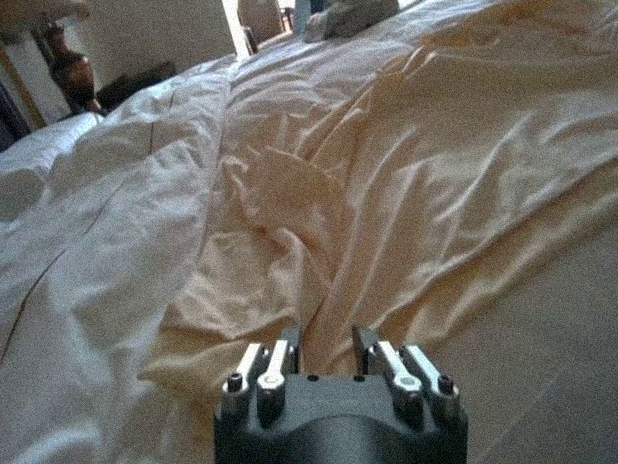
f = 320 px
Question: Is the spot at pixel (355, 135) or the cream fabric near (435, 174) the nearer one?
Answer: the cream fabric near (435, 174)

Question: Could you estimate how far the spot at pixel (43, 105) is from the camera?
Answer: 1.823 m

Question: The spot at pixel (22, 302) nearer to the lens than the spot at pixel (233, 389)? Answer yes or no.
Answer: no

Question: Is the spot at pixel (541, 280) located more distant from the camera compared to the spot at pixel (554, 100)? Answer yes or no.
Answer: no

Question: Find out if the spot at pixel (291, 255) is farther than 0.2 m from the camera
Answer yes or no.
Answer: yes

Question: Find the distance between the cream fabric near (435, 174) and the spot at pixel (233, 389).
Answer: 0.348 m

